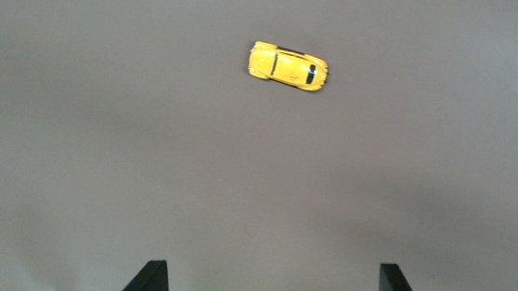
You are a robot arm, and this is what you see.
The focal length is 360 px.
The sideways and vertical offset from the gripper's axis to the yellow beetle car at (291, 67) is zero centimetres right and twelve centimetres up.
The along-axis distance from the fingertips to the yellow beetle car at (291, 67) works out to thirty-two centimetres.
